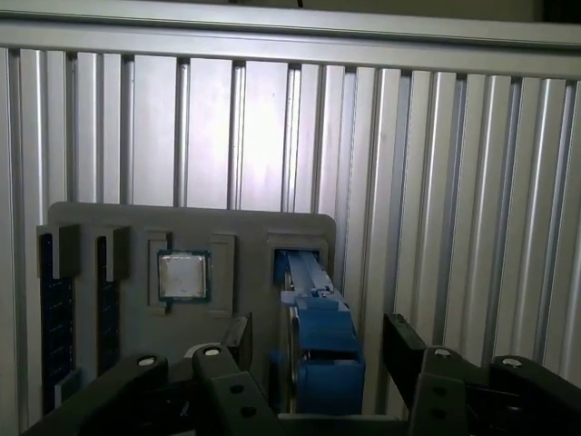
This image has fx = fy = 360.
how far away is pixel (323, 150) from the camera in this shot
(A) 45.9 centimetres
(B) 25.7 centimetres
(B) 25.7 centimetres

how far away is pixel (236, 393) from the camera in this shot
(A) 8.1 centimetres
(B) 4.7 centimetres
(A) 8.1 centimetres

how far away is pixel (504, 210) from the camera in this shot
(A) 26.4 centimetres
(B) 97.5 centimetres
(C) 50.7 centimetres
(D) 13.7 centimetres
(A) 26.4 centimetres

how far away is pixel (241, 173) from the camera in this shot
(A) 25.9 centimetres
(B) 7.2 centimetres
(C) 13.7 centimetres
(A) 25.9 centimetres

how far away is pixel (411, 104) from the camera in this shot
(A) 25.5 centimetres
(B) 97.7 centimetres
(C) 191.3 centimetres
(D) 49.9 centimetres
(A) 25.5 centimetres

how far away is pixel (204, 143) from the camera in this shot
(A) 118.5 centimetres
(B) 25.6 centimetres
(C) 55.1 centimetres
(B) 25.6 centimetres

